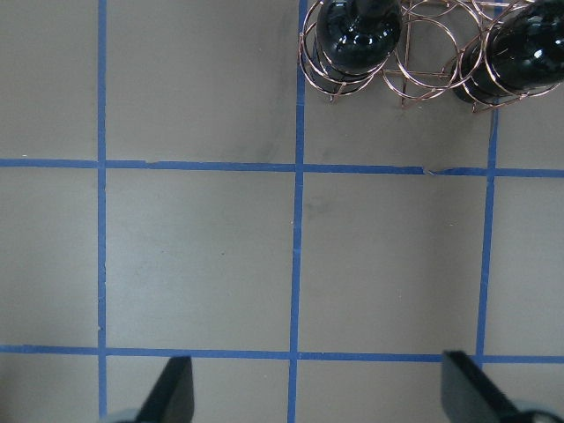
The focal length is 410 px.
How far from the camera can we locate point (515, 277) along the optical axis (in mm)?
513

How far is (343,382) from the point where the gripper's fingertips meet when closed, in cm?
40.4

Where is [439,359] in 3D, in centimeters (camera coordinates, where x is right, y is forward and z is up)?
(19.5, 52.2, -19.4)

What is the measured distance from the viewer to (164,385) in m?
0.122

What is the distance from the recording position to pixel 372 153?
501 millimetres

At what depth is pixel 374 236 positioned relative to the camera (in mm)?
509

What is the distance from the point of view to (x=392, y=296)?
515mm

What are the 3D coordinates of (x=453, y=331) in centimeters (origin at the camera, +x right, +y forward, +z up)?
(21.2, 51.8, -15.7)

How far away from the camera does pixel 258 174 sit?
1.651 ft

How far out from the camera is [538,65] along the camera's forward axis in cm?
33.7

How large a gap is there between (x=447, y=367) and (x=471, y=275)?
41.4 centimetres

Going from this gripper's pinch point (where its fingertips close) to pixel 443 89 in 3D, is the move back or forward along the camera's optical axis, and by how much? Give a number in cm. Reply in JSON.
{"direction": "forward", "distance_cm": 26.2}

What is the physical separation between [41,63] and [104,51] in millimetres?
78

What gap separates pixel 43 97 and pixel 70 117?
1.58 inches

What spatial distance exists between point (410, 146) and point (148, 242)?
1.135 ft

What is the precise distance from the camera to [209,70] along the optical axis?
49.3 cm

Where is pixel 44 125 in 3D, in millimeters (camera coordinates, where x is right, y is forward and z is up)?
(-298, 498, 102)

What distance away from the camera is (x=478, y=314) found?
517 mm

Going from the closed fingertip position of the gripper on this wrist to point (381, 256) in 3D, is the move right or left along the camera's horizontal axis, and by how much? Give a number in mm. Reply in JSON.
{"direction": "right", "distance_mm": 107}

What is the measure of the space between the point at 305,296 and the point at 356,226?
0.110 m

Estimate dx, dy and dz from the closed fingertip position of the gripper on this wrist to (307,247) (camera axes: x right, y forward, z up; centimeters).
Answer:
(1.5, 35.1, 1.2)

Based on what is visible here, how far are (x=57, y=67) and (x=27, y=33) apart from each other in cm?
5.4
